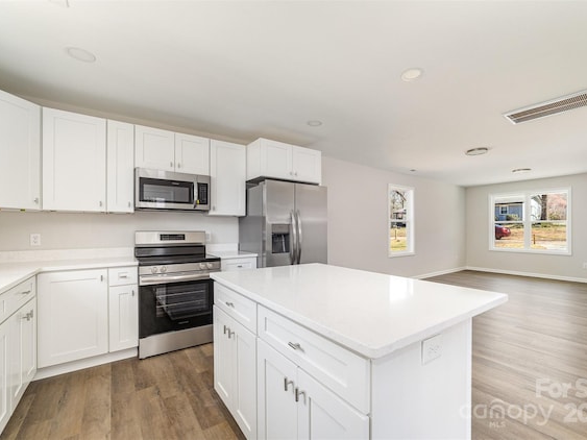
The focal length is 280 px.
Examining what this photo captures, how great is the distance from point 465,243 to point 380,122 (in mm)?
6428

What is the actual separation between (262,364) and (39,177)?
259 centimetres

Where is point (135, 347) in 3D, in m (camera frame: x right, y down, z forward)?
(-1.53, 1.24, 2.81)

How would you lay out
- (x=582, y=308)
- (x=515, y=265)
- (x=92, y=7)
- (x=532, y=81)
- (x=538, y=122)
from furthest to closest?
(x=515, y=265) > (x=582, y=308) > (x=538, y=122) > (x=532, y=81) > (x=92, y=7)

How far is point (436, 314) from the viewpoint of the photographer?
1063 millimetres

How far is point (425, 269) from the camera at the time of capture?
21.9 feet

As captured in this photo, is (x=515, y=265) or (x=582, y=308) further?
(x=515, y=265)

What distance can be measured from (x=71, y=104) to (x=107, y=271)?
1736 millimetres

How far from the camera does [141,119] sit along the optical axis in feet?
10.7

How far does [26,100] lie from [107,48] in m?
1.23

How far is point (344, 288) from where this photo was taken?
1.54 metres

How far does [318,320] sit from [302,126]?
2.79 m

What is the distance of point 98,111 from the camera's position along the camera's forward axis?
307 centimetres

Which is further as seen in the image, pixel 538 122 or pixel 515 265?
pixel 515 265

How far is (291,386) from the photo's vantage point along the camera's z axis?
1203mm

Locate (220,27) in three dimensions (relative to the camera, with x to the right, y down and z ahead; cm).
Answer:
(-44, -119, 176)

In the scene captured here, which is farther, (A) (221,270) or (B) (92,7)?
(A) (221,270)

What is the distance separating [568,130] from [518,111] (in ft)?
4.10

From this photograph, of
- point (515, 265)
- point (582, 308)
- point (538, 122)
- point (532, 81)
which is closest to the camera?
point (532, 81)

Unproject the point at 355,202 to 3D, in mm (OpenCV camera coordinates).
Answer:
(1193, -327, 5245)

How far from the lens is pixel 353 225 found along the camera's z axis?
5.21 metres

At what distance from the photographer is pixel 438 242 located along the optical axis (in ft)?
22.9

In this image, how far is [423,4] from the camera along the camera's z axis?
1.49 m
